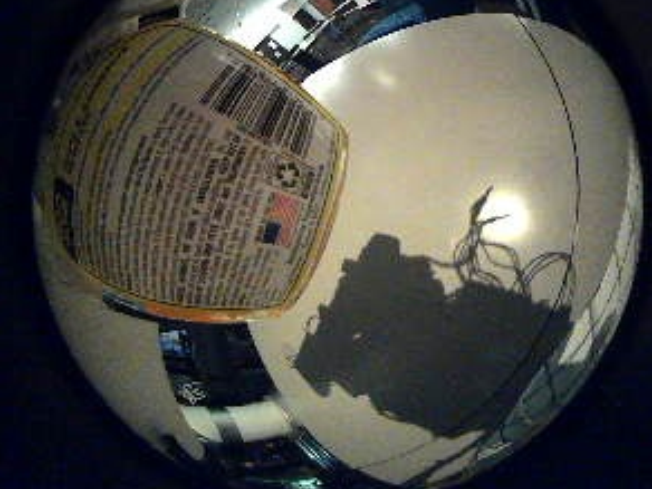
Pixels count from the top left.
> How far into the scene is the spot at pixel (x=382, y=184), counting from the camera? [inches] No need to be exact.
7 inches
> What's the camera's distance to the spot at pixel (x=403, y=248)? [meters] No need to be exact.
0.16 meters
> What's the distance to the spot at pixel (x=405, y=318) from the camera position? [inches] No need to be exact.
6 inches
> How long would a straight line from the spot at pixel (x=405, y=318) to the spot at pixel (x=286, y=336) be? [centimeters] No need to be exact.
19 centimeters
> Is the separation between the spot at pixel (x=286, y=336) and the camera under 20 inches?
yes
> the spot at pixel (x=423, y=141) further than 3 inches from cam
yes
